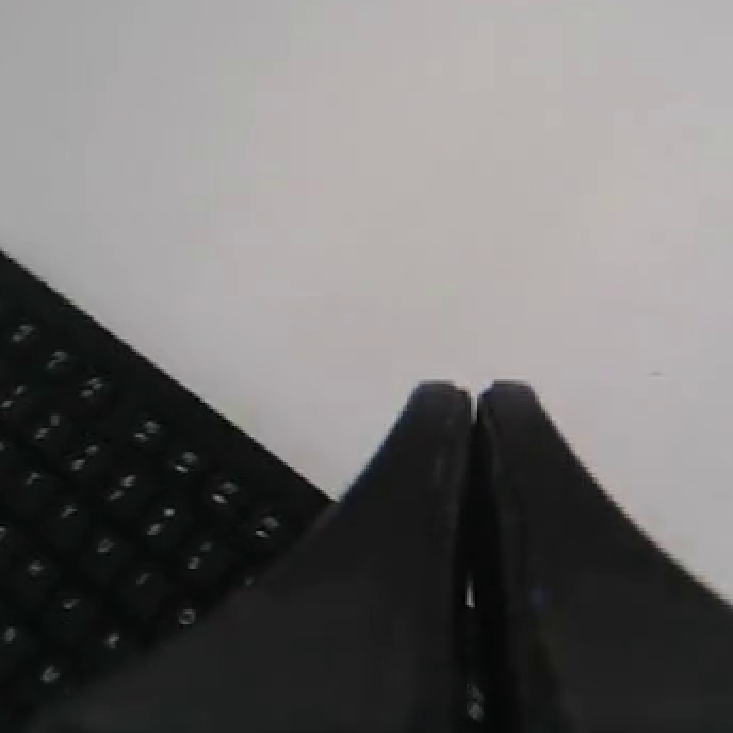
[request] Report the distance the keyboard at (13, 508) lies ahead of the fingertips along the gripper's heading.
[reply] 205 mm
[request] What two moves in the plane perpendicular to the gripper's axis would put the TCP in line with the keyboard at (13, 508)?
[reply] left by 151 mm and down by 144 mm
